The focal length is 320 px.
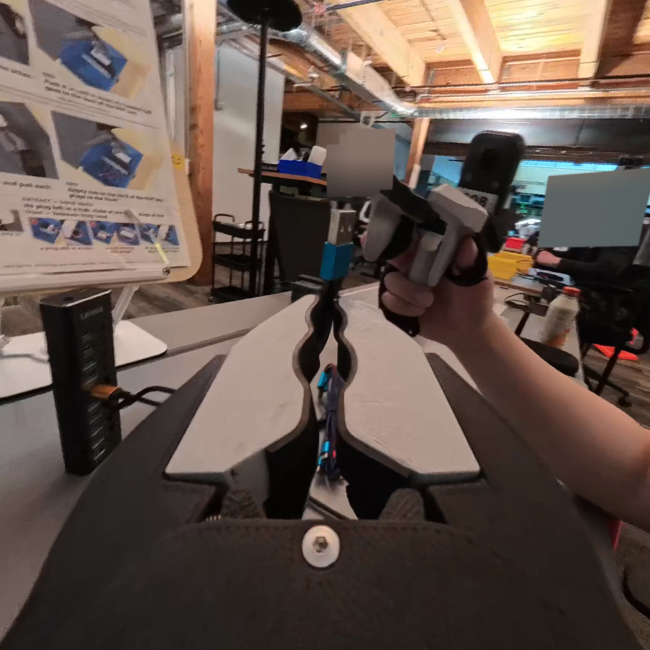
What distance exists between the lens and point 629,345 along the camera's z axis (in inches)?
73.36

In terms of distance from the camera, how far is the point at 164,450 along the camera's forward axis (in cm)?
6.9

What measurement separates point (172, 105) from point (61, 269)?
4.904 m

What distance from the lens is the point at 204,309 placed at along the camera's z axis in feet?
2.411

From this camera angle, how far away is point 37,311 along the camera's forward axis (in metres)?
2.244

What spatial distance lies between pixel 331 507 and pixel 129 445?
0.918ft

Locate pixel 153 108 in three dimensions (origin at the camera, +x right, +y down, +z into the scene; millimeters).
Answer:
(-244, -310, 463)

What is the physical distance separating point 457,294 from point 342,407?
238 mm

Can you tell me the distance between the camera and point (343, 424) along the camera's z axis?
74 mm

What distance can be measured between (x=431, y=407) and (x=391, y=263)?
22.3cm

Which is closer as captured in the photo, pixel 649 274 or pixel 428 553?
pixel 428 553

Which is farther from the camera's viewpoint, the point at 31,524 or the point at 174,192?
the point at 174,192

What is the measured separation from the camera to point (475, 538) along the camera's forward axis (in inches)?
2.00

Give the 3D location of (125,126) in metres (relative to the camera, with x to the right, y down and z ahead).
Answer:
(-0.267, -0.268, 0.438)

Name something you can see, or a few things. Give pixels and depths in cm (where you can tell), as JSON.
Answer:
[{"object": "black upright USB hub", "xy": [79, 378], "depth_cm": 26.9}, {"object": "blue braided USB cable", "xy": [331, 408]}, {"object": "grey table", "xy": [8, 499], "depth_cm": 27.1}, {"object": "orange-ended cable", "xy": [106, 391]}, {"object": "white stand", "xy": [135, 340], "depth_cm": 54.7}]

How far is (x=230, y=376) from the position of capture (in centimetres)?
8.8

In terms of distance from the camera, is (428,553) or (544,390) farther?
(544,390)

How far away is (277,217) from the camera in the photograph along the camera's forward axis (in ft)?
3.622
